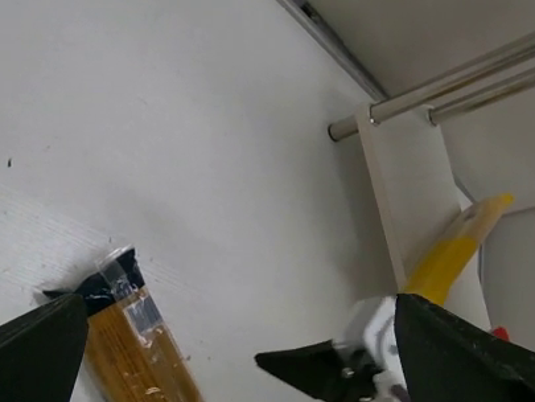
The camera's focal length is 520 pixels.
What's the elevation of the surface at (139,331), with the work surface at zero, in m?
0.038

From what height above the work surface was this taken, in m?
0.405

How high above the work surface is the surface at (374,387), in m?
0.235

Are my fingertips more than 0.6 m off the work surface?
no

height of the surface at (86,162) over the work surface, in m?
0.000

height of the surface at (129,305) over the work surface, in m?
0.039

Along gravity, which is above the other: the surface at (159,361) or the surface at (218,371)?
surface at (159,361)

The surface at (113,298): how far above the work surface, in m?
0.037

